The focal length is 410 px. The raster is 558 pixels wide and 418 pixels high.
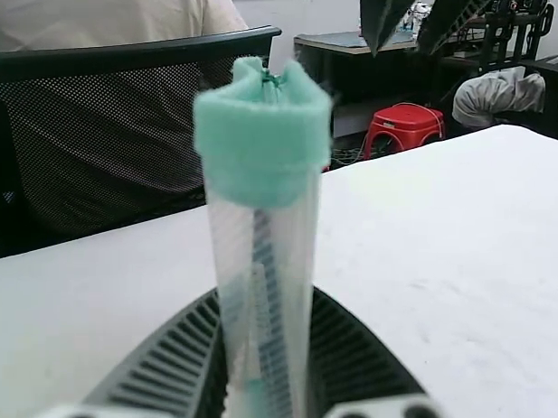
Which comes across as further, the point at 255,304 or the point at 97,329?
the point at 97,329

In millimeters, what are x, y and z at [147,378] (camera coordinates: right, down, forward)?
(-28, 36, 88)

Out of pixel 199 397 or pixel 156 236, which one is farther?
pixel 156 236

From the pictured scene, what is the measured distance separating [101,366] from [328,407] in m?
0.26

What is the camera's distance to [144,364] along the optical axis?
9.1 cm

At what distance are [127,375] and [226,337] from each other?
0.03 m

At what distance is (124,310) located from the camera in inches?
13.15

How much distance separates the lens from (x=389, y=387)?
8.6 centimetres

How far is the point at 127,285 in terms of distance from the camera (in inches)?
14.22

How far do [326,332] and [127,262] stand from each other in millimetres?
326

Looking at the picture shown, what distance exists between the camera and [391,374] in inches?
3.49

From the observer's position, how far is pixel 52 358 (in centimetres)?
30.1

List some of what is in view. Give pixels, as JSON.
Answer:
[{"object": "black mesh chair", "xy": [105, 125]}, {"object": "pouch", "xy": [263, 143]}, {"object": "red stool", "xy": [403, 129]}]

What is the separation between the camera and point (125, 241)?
1.382 ft

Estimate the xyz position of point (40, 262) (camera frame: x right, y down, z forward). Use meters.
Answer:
(-0.239, 0.053, 0.411)

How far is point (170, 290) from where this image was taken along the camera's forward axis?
0.35 metres
